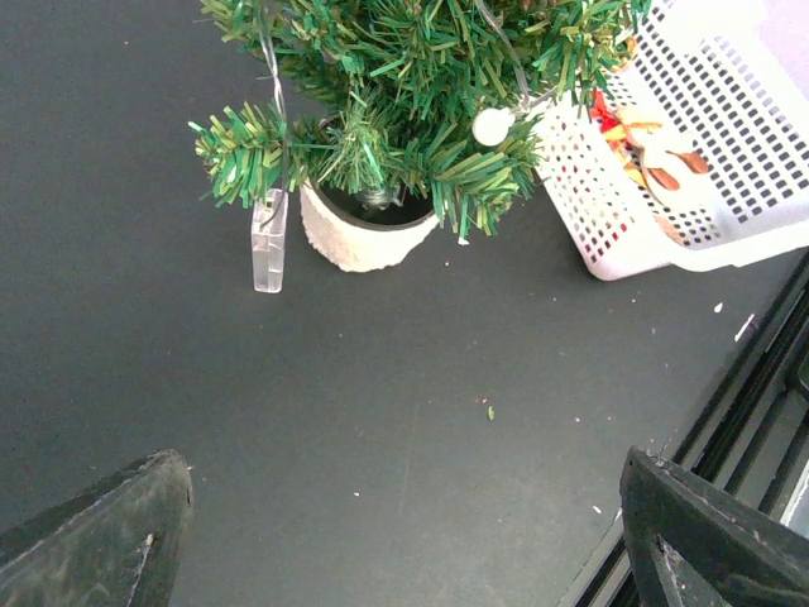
Guess how far the basket is from the lens. [meters] Leave out the unit. 0.487
Would you mind estimating how wide the white ball is, in meters? Leave out the unit. 0.015
Need the farther of the white ball and the pot from the camera. pot
